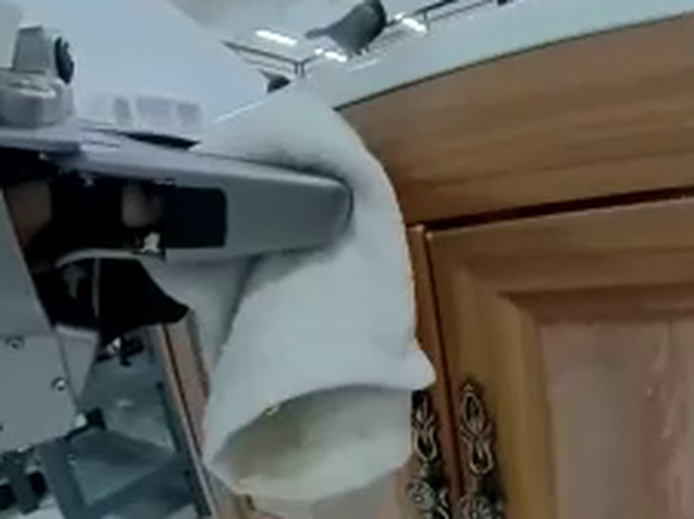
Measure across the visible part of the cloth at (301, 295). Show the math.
True span ≈ 8.7 cm
Edges: (198, 325), (408, 266)
Span in the image = sqrt((408 - 198)^2 + (325 - 266)^2) = 218 px
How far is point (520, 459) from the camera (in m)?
0.24
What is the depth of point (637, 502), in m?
0.22
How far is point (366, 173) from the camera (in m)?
0.18
